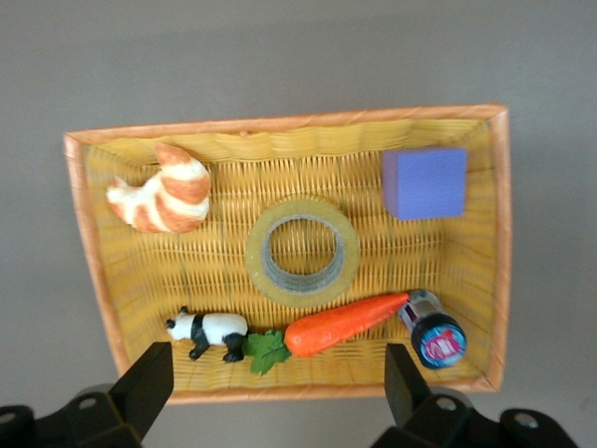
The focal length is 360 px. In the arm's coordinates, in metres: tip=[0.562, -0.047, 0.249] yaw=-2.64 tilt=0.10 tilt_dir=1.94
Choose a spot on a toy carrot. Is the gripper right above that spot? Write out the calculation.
Toy carrot: pixel (313, 333)
Going straight down, the gripper lands at: (295, 243)
Offset right in the image ≈ 0.019 m
Offset up in the image ≈ -0.094 m
Image right, in the arm's axes = (cos(yaw), sin(yaw)) = (cos(-2.64), sin(-2.64)) = (-0.877, -0.481)
Image up, in the arm's axes = (-sin(yaw), cos(yaw)) = (0.481, -0.877)
Move = offset right × image right + offset up × image up = 0.019 × (-0.877, -0.481) + (-0.094) × (0.481, -0.877) = (-0.062, 0.073) m
New position = tip + move = (0.562, -0.047) + (-0.062, 0.073) = (0.500, 0.026) m
Length of the move = √((-0.062)² + 0.073²) = 0.096 m
Lined up (within 0.02 m)? 0.096 ≥ 0.02, so no
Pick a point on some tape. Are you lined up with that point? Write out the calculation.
Tape: pixel (283, 287)
Going straight down, the gripper lands at: (295, 243)
Offset right in the image ≈ -0.011 m
Offset up in the image ≈ -0.035 m
Image right, in the arm's axes = (cos(yaw), sin(yaw)) = (cos(-2.64), sin(-2.64)) = (-0.877, -0.481)
Image up, in the arm's axes = (-sin(yaw), cos(yaw)) = (0.481, -0.877)
Move = offset right × image right + offset up × image up = -0.011 × (-0.877, -0.481) + (-0.035) × (0.481, -0.877) = (-0.007, 0.036) m
New position = tip + move = (0.562, -0.047) + (-0.007, 0.036) = (0.555, -0.011) m
Length of the move = √((-0.007)² + 0.036²) = 0.037 m
Lined up (within 0.02 m)? 0.037 ≥ 0.02, so no
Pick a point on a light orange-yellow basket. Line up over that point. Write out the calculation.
Light orange-yellow basket: pixel (262, 161)
Going straight down, the gripper lands at: (295, 243)
Offset right in the image ≈ -0.032 m
Offset up in the image ≈ 0.091 m
Image right, in the arm's axes = (cos(yaw), sin(yaw)) = (cos(-2.64), sin(-2.64)) = (-0.877, -0.481)
Image up, in the arm's axes = (-sin(yaw), cos(yaw)) = (0.481, -0.877)
Move = offset right × image right + offset up × image up = -0.032 × (-0.877, -0.481) + 0.091 × (0.481, -0.877) = (0.072, -0.064) m
New position = tip + move = (0.562, -0.047) + (0.072, -0.064) = (0.634, -0.111) m
Length of the move = √(0.072² + (-0.064)²) = 0.096 m
Lined up to begin with (within 0.02 m)? 0.096 ≥ 0.02, so no
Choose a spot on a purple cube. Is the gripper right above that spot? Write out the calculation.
Purple cube: pixel (423, 179)
Going straight down, the gripper lands at: (295, 243)
Offset right in the image ≈ 0.120 m
Offset up in the image ≈ 0.072 m
Image right, in the arm's axes = (cos(yaw), sin(yaw)) = (cos(-2.64), sin(-2.64)) = (-0.877, -0.481)
Image up, in the arm's axes = (-sin(yaw), cos(yaw)) = (0.481, -0.877)
Move = offset right × image right + offset up × image up = 0.120 × (-0.877, -0.481) + 0.072 × (0.481, -0.877) = (-0.071, -0.121) m
New position = tip + move = (0.562, -0.047) + (-0.071, -0.121) = (0.491, -0.168) m
Length of the move = √((-0.071)² + (-0.121)²) = 0.140 m
Lined up (within 0.02 m)? 0.140 ≥ 0.02, so no
